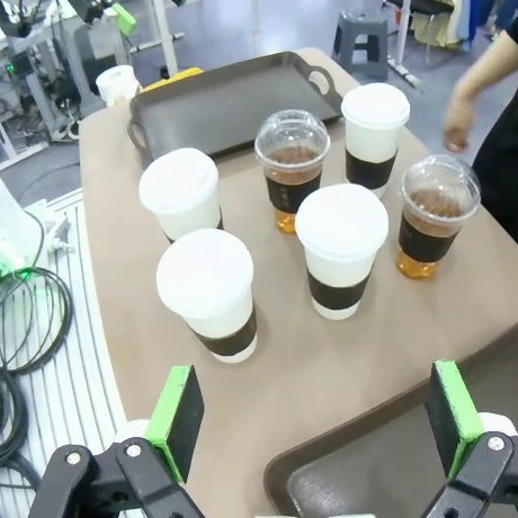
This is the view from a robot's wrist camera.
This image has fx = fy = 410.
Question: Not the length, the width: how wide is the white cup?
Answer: My estimate is 2.7 in.

